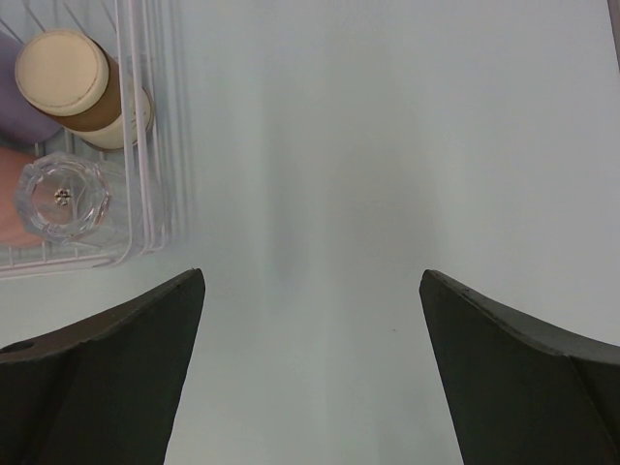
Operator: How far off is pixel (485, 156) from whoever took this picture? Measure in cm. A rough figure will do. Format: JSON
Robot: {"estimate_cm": 38}
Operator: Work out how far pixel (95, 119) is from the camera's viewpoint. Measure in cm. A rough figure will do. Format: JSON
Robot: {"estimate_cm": 30}
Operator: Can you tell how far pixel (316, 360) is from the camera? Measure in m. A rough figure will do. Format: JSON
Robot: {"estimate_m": 0.36}
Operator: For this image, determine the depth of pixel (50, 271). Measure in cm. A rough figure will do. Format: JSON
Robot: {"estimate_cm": 36}
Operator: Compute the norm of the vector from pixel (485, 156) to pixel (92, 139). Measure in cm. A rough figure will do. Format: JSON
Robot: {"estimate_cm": 37}
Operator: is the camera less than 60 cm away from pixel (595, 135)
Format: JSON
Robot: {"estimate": true}
